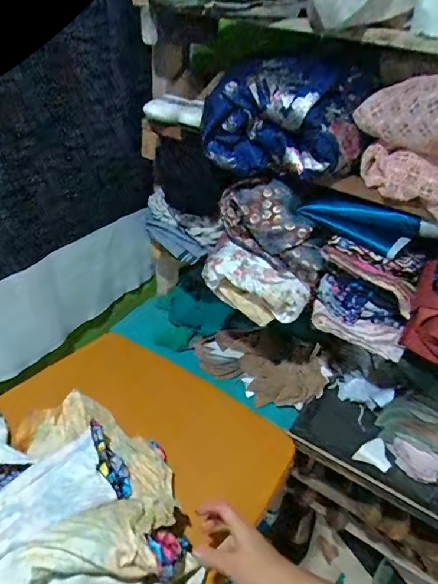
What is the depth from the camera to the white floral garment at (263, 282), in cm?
81.9
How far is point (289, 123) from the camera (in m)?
0.648
